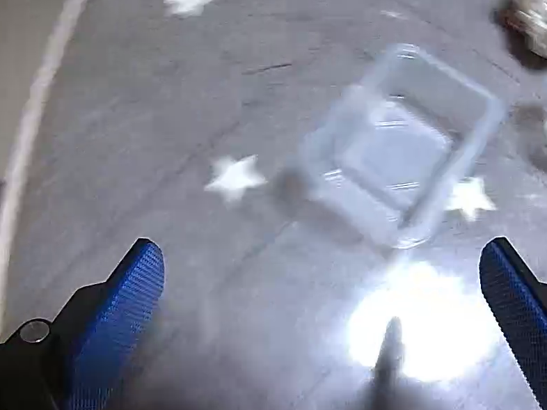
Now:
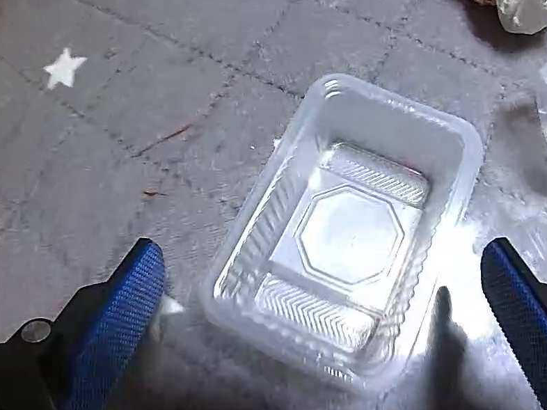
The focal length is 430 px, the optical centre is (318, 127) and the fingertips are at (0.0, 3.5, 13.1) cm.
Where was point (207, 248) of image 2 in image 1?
[292, 145]
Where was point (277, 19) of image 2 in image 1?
[364, 7]
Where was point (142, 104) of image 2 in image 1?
[251, 41]
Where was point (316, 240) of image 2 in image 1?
[370, 155]
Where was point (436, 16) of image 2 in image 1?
[483, 32]
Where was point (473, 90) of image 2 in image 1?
[501, 87]
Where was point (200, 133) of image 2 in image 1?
[295, 71]
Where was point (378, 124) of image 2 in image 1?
[434, 87]
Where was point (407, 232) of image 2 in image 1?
[435, 165]
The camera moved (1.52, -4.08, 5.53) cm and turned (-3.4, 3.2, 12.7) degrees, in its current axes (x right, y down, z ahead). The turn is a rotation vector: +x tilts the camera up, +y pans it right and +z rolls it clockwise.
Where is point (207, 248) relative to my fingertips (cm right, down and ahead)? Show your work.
In image 1: (292, 145)
Lens distortion: small
Corrected for the turn = (292, 145) rotated by (3.4, -3.2, -12.7) degrees = (270, 128)
Shift in y = 128 - 248 = -120 px
Pixels from centre = 128 - 127 = 1 px
Depth = (focal length * move down - pixels from centre * move ahead) / shift = (430 * (-4.08) - 1 * 5.53) / (-120) = (-1754.4 - 5.53) / (-120) = -1759.93 / (-120) = 14.7 cm
Right of the camera ≈ -4.0 cm
Down from the camera ≈ 4.4 cm
Offset = (right, down, depth) - fingertips = (-4.0, 4.4, 14.7) - (0.0, 3.5, 13.1) = (-4.0, 0.9, 1.6) cm
Between the fingers? maybe
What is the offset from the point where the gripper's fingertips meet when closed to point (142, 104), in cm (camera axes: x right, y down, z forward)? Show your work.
In image 1: (251, 41)
Lens distortion: small
Corrected for the turn = (251, 41) rotated by (3.4, -3.2, -12.7) degrees = (205, 33)
Shift in y = 33 - 104 = -71 px
Pixels from centre = 33 - 127 = -94 px
Depth = (focal length * move down - pixels from centre * move ahead) / shift = (430 * (-4.08) - (-94) * 5.53) / (-71) = (-1754.4 - (-519.82)) / (-71) = -1234.58 / (-71) = 17.4 cm
Right of the camera ≈ -7.5 cm
Down from the camera ≈ -1.0 cm
Offset = (right, down, depth) - fingertips = (-7.5, -1.0, 17.4) - (0.0, 3.5, 13.1) = (-7.5, -4.5, 4.3) cm
Between the fingers? no
